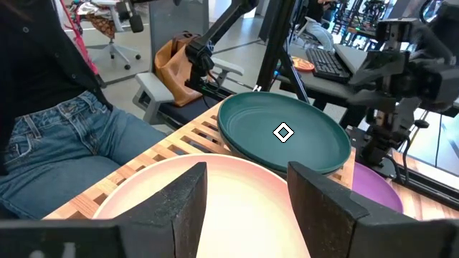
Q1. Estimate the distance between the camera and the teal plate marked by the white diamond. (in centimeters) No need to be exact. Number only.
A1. 35

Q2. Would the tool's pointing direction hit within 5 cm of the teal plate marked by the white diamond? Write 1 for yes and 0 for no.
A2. 0

